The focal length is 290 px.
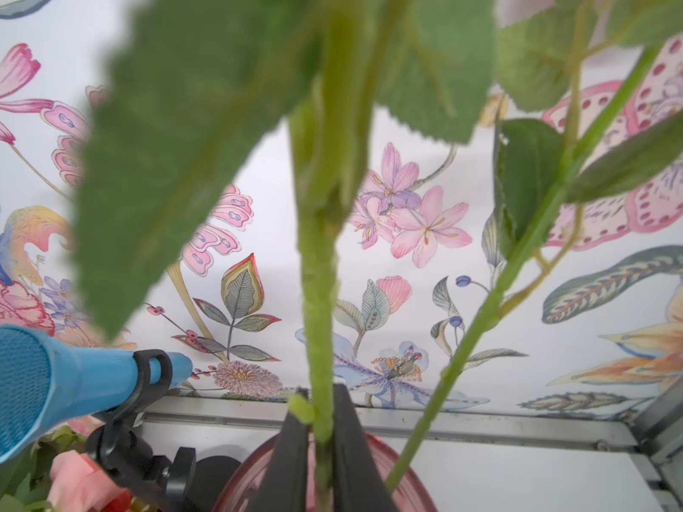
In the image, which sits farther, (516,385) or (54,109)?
(516,385)

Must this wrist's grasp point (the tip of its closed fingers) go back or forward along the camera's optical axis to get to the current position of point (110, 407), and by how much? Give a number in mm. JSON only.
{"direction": "forward", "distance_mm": 67}

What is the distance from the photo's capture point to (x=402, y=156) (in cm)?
19.3

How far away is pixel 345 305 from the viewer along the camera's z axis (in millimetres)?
273

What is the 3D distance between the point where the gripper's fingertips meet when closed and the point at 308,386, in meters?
0.288

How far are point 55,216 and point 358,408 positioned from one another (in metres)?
0.376

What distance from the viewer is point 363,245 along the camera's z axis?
0.767 ft

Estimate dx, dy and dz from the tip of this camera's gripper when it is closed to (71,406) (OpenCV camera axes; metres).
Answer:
(-0.113, 0.016, 0.023)

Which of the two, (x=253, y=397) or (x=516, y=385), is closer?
(x=516, y=385)

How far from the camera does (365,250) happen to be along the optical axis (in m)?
0.237

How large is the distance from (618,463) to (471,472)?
14.6cm

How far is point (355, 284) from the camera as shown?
25.8 centimetres

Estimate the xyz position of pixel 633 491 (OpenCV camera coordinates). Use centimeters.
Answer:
(27.4, 20.7, 30.6)

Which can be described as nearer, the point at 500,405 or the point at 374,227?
the point at 374,227

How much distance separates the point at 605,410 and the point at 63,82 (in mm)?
582

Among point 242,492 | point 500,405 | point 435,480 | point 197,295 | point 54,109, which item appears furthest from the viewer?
point 500,405

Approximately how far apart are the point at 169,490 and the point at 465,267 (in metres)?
0.262

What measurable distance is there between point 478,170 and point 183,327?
0.311m

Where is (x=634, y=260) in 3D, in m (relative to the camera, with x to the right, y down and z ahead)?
(0.221, 0.002, 0.239)

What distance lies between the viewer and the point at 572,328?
11.19 inches

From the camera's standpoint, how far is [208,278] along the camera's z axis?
260 millimetres

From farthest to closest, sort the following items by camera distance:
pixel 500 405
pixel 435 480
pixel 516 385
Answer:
pixel 500 405
pixel 516 385
pixel 435 480

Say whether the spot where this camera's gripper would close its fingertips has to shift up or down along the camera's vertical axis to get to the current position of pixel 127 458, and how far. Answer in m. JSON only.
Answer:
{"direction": "down", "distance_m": 0.068}

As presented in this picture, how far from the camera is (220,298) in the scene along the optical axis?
27.5cm

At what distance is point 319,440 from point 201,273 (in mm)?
220

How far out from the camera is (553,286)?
25.6 cm

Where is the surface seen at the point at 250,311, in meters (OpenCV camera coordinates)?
(-0.093, 0.051, 0.284)
